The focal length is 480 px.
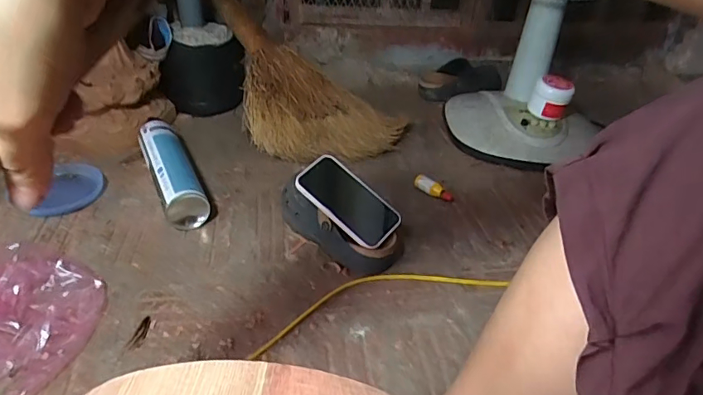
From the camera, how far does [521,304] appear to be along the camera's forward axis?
31.2 centimetres

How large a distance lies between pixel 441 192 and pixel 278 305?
349 mm

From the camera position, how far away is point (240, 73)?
0.97 m

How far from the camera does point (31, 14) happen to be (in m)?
0.17

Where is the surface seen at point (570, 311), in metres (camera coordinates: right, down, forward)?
(0.126, 0.065, 0.277)

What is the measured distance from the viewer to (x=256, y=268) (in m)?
0.67

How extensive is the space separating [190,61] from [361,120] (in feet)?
1.18

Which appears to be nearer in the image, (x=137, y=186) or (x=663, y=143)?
(x=663, y=143)

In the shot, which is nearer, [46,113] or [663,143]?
[46,113]

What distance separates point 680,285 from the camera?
0.761ft

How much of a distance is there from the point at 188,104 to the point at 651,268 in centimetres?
95.4

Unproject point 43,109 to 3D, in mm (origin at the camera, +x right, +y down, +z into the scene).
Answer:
(-121, -35, 190)

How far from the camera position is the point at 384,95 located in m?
1.19

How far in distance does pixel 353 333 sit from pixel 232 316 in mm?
152

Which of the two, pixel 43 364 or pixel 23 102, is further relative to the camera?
pixel 43 364

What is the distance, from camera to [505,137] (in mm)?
919

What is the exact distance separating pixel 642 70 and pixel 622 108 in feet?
0.35

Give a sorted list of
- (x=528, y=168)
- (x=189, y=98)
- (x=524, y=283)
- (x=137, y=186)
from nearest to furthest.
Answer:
(x=524, y=283)
(x=137, y=186)
(x=528, y=168)
(x=189, y=98)

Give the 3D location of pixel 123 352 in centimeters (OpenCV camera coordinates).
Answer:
(-26.2, 17.8, 55.7)

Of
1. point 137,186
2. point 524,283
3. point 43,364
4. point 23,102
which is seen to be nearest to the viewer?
point 23,102

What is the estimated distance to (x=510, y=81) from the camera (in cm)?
104.0

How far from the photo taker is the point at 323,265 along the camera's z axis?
684 mm

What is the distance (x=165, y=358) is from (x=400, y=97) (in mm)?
852
